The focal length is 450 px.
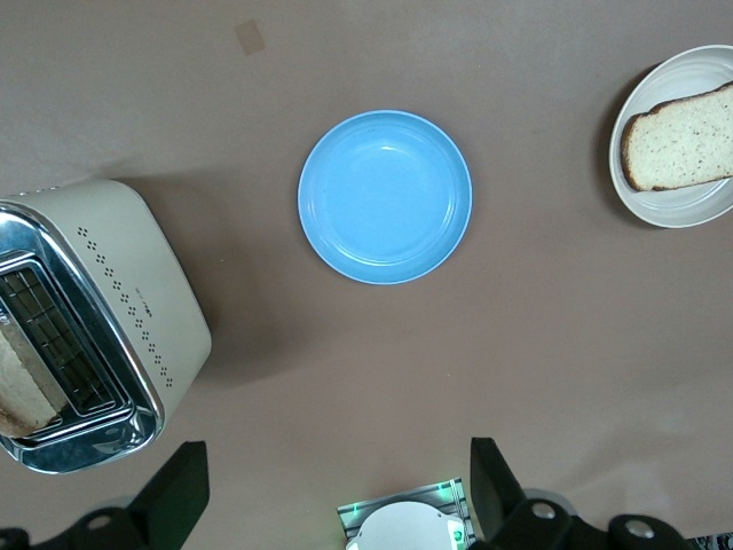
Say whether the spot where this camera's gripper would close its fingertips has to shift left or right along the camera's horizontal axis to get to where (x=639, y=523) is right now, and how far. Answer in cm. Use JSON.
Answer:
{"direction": "right", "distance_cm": 6.9}

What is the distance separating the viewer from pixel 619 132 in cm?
50.7

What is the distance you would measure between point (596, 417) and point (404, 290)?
0.354 meters

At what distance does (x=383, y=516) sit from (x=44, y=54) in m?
0.720

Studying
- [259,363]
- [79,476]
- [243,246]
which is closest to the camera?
[243,246]

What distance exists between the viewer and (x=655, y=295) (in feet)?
1.929

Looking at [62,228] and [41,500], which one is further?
[41,500]

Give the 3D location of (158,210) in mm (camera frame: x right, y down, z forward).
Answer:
(-248, -82, 517)

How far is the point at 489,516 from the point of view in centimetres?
12.4

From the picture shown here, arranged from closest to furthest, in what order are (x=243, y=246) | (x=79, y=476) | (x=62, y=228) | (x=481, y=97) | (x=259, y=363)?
(x=62, y=228)
(x=481, y=97)
(x=243, y=246)
(x=259, y=363)
(x=79, y=476)

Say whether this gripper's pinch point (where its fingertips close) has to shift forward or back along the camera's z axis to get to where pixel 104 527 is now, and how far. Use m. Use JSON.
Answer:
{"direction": "back", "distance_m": 0.064}

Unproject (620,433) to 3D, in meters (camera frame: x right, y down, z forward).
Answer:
(0.374, 0.230, 0.659)

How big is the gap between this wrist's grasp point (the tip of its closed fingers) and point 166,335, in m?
0.343

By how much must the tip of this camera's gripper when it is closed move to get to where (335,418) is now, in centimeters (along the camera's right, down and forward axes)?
(-3.9, 13.3, 46.1)

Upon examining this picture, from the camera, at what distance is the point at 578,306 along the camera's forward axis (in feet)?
1.928

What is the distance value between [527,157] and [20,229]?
501mm

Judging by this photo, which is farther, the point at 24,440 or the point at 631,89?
the point at 631,89

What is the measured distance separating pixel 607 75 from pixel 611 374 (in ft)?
1.291

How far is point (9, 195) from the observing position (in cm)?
50.2

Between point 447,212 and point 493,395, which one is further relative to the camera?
point 493,395

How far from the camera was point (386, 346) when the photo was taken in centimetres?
59.1

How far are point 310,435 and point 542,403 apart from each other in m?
0.335

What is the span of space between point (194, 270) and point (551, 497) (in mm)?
633

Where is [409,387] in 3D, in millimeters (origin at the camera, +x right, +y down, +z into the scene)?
(54, 149, 615)

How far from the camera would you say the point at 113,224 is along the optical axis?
0.426 metres

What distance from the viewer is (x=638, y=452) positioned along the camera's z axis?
2.206 feet

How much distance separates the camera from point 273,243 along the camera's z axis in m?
0.538
